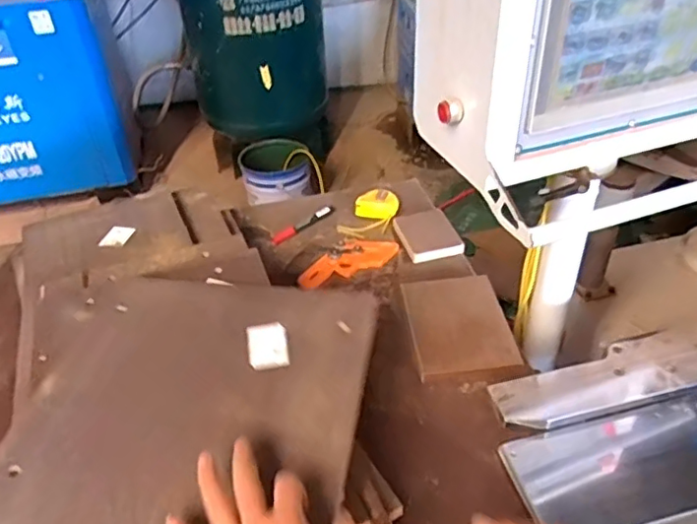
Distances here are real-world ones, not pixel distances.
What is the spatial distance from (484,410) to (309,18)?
221.5cm

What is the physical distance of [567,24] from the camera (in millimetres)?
602

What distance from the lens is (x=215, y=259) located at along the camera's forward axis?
2.874 feet

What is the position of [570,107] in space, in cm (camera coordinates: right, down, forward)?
(24.6, -17.1, 66.3)

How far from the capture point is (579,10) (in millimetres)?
597

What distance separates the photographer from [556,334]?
0.992 metres

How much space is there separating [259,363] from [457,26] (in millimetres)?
428

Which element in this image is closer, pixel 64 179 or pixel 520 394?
pixel 520 394

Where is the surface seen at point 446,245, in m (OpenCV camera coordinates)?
(0.168, -0.028, 1.024)

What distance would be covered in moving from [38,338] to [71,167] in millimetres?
2139

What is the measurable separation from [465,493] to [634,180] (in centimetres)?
80.4

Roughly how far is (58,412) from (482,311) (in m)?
0.567

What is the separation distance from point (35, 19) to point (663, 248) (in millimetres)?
2330

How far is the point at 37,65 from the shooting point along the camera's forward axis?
241.1 centimetres

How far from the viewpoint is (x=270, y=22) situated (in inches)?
96.82

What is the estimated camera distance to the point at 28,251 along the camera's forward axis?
3.206ft

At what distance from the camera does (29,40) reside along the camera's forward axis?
233.3 cm

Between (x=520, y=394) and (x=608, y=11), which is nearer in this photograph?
(x=608, y=11)

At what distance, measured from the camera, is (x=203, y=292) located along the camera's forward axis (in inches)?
30.75

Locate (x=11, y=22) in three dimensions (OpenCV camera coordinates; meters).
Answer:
(-1.297, -0.922, 2.298)

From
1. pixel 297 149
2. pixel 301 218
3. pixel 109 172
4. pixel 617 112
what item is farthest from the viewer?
pixel 109 172

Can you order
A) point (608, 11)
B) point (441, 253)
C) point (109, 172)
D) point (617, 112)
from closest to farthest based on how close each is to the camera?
1. point (608, 11)
2. point (617, 112)
3. point (441, 253)
4. point (109, 172)

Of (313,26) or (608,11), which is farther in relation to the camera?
(313,26)
